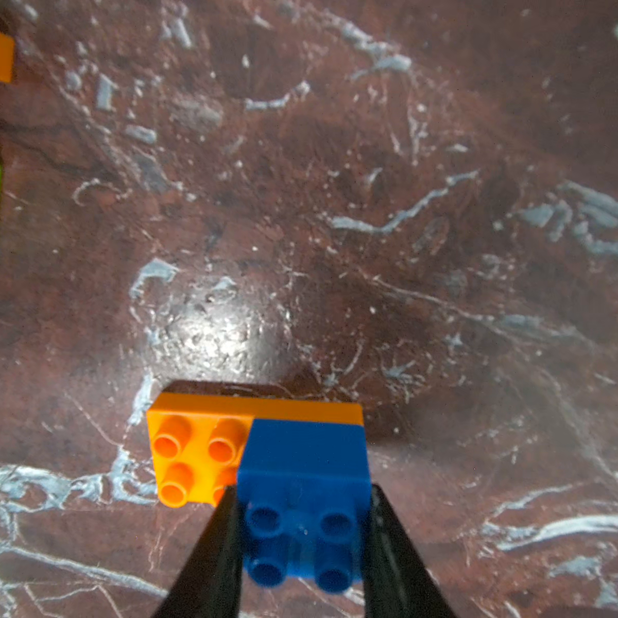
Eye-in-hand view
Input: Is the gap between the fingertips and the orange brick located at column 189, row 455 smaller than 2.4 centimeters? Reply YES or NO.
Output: NO
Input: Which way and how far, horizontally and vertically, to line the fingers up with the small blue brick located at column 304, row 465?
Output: right 0.0 centimeters; up 1.7 centimeters
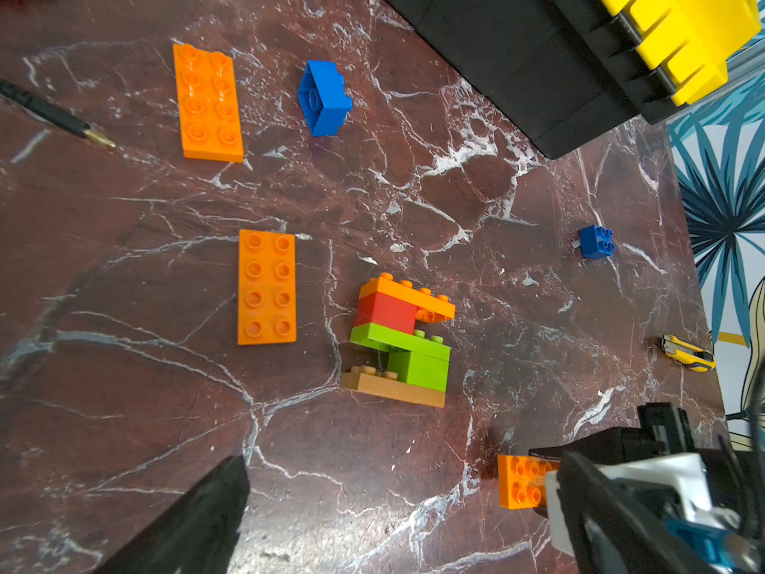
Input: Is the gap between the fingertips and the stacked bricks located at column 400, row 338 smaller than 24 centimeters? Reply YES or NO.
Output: YES
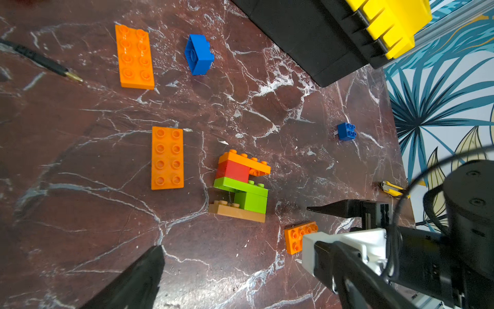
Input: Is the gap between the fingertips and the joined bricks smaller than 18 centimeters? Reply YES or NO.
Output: YES
